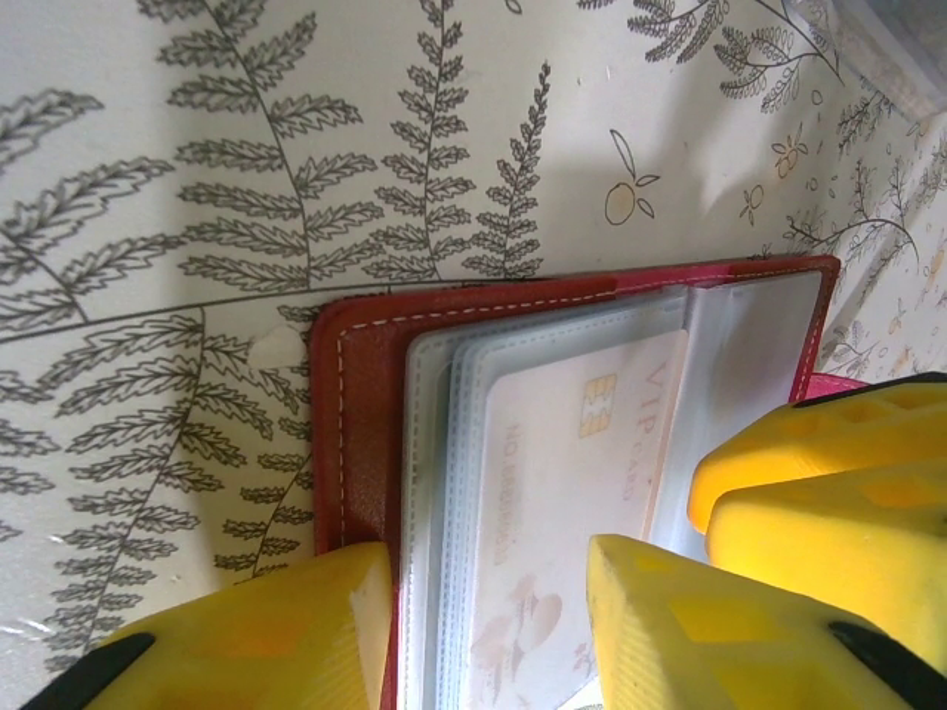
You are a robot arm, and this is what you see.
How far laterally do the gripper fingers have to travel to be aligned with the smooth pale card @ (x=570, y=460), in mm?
right by 15

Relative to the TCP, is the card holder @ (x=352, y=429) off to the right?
No.

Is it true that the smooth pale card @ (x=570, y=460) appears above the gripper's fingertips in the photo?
Yes.

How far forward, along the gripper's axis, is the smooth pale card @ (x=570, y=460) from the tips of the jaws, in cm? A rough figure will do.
2

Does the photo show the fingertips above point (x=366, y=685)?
Yes.

